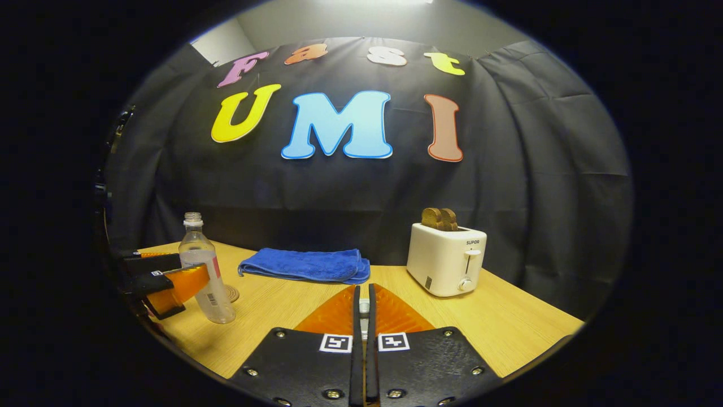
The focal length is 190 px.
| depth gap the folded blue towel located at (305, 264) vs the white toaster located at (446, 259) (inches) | 5 |
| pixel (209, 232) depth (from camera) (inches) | 21 |
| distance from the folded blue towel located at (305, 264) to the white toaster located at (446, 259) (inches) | 14 |
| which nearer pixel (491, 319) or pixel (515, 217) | pixel (491, 319) |
